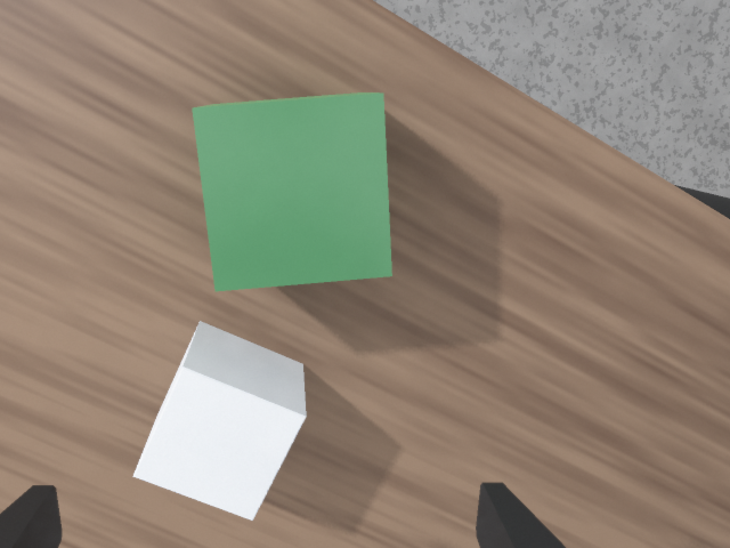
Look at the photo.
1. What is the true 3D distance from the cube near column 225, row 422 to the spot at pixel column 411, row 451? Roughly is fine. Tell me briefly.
Around 0.09 meters, point to point.
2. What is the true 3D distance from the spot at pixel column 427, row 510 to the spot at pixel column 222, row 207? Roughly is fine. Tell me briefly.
Around 0.16 meters, point to point.
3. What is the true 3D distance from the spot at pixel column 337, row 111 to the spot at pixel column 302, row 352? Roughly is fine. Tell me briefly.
Around 0.10 meters, point to point.
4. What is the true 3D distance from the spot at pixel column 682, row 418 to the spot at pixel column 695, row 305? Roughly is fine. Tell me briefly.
Around 0.05 meters, point to point.
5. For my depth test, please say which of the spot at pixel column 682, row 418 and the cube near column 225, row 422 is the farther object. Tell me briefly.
Farther: the spot at pixel column 682, row 418
